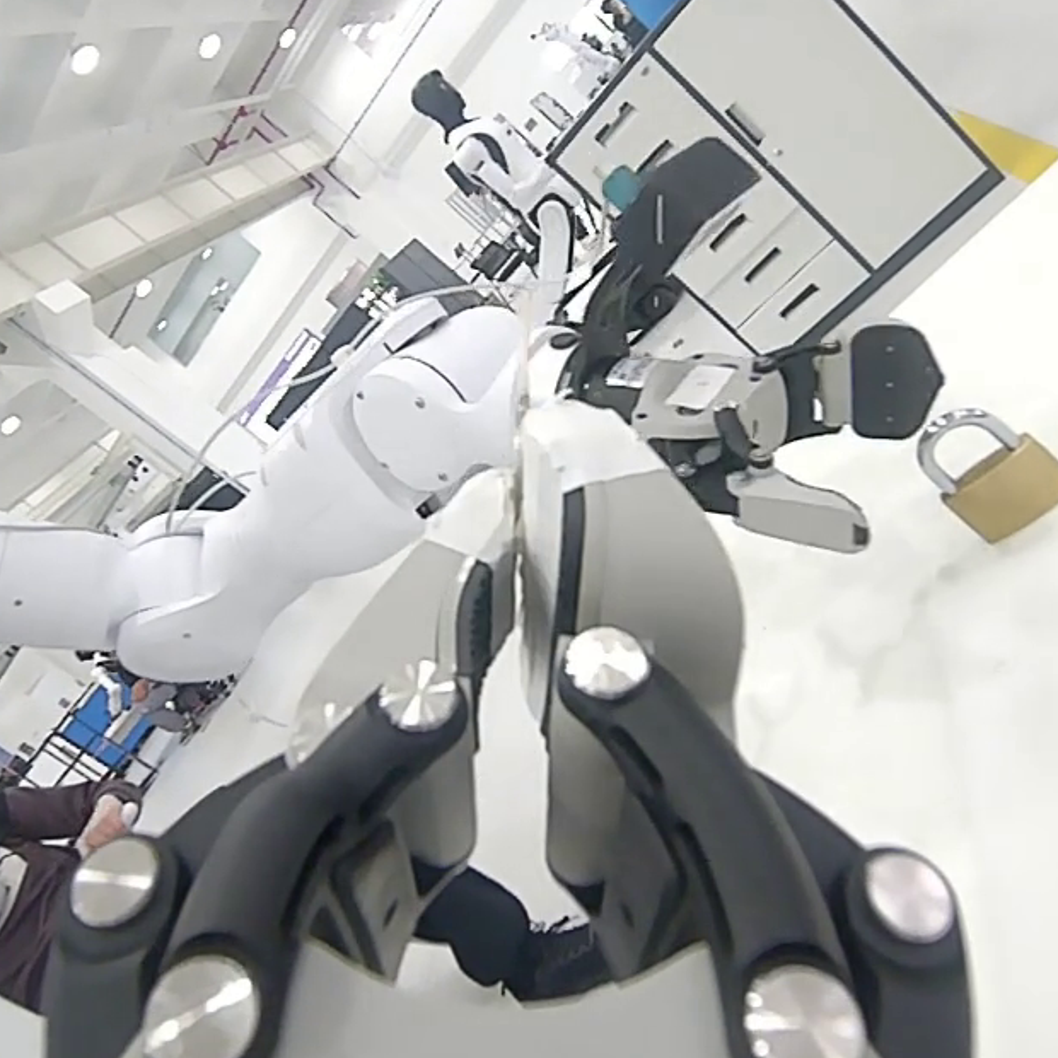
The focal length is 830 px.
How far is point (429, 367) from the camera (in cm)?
41.4
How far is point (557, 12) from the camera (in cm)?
525.9
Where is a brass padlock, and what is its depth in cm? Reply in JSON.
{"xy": [1016, 485], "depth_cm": 33.7}
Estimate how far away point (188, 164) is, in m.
5.483
